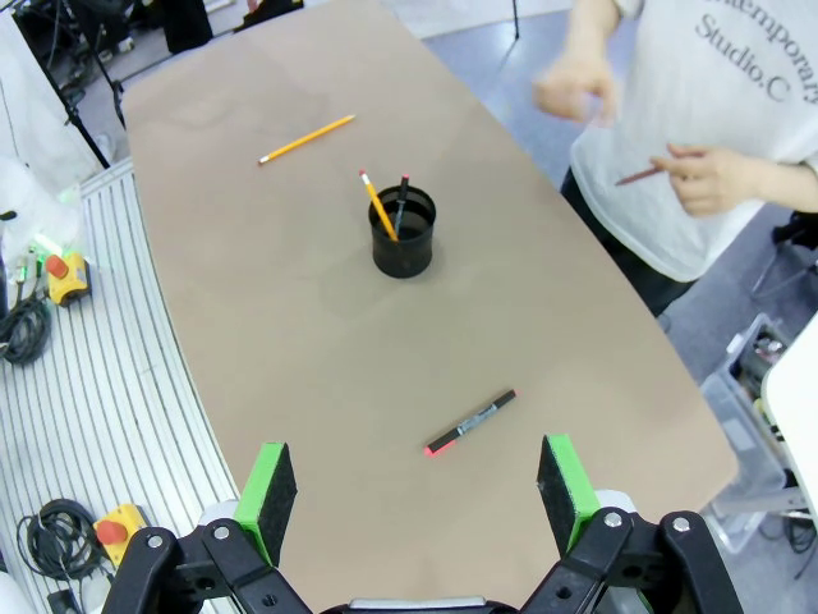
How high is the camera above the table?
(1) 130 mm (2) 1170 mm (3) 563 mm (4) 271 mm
3
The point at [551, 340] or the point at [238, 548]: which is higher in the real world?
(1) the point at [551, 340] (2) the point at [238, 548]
2
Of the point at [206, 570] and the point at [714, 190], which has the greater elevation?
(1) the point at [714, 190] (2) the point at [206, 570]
2
